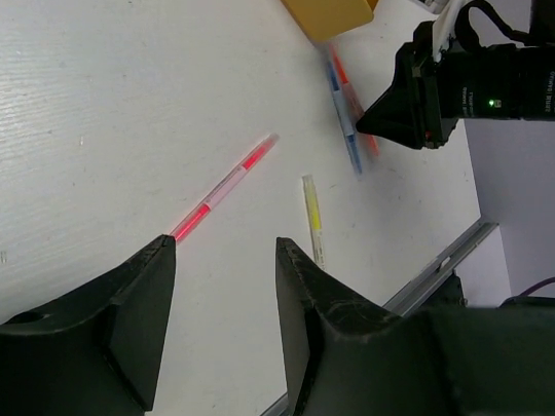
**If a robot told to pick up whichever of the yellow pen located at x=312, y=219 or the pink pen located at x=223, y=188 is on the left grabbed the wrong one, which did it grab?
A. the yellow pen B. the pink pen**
A

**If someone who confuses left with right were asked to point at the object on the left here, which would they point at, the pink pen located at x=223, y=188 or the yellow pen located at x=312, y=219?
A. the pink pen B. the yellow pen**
B

